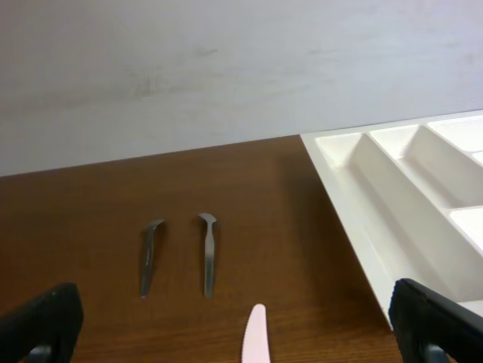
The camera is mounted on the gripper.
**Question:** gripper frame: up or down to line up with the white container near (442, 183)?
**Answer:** down

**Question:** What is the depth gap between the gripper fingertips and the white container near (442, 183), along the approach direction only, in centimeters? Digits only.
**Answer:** 29.8

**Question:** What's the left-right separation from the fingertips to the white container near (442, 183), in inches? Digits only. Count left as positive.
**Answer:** -10.1

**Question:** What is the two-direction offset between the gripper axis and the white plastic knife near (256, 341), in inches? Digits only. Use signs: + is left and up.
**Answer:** [-0.6, -6.4]

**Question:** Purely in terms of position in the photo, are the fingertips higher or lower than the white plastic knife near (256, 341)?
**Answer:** higher

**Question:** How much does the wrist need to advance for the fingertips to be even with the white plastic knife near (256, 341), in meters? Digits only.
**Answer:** 0.112

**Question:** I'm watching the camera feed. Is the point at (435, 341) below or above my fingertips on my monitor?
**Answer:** below

